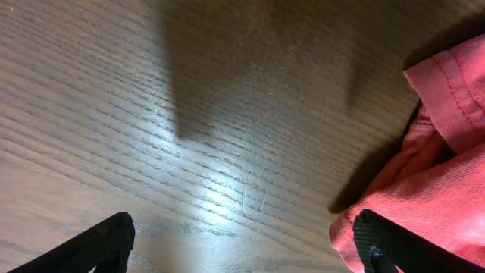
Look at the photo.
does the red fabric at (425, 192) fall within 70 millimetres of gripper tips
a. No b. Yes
a. No
